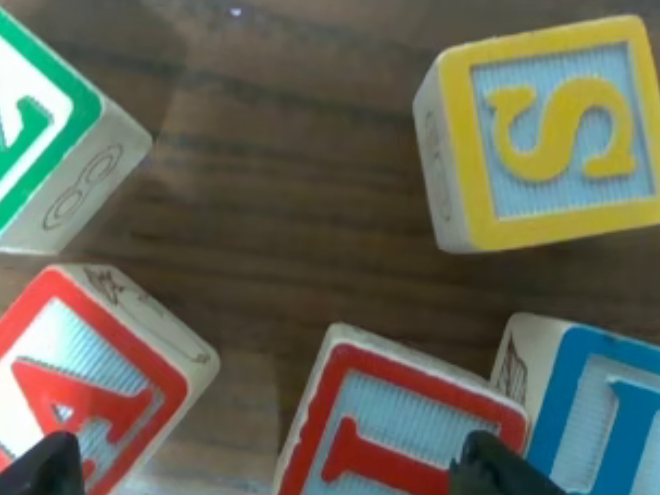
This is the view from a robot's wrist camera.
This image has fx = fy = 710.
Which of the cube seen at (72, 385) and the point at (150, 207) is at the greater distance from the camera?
point at (150, 207)

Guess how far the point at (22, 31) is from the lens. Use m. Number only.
0.102

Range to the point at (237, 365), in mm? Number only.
130

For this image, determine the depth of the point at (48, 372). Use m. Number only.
0.100

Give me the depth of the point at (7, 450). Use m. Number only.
0.100

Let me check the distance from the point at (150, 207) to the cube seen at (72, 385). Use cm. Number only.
4.2

